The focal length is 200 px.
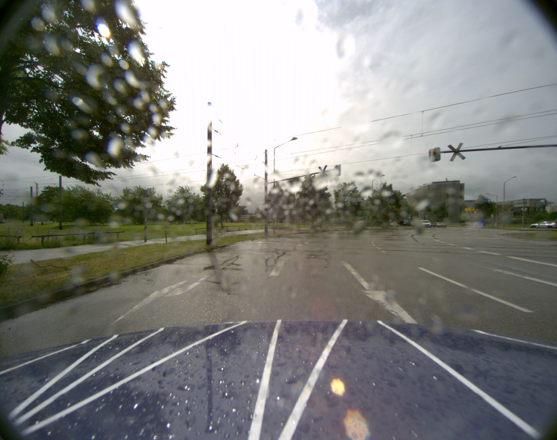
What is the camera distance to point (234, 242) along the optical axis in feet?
48.7

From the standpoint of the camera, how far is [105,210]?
42.4 m

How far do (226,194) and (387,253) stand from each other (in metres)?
23.1

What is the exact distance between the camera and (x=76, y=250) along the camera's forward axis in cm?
1101

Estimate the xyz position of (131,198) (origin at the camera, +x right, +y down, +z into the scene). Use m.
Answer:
(-32.87, -5.16, 43.43)

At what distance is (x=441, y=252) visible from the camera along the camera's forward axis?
978cm

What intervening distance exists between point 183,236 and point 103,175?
51.0 feet

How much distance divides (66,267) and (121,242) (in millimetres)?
9092

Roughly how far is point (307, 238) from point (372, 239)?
18.2 feet

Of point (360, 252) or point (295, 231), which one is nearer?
point (360, 252)

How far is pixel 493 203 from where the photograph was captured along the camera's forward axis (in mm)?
63353

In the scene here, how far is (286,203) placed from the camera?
3827 centimetres

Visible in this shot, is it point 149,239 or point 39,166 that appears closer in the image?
point 39,166

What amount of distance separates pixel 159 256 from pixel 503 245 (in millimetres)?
18919

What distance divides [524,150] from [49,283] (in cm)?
2211

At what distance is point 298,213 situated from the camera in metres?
26.4

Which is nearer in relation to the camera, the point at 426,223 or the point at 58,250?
the point at 58,250

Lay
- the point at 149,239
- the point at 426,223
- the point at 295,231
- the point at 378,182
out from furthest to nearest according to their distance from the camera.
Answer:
the point at 426,223 → the point at 378,182 → the point at 295,231 → the point at 149,239

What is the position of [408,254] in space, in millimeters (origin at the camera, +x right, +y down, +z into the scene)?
(6091, 1517, 9248)

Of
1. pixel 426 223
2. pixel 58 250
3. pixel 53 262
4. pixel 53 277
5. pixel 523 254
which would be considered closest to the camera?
pixel 53 277

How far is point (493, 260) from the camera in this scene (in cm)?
767

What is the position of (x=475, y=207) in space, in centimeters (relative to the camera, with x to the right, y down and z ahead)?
(6686, -512, 6681)

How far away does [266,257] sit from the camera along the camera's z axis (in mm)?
8964
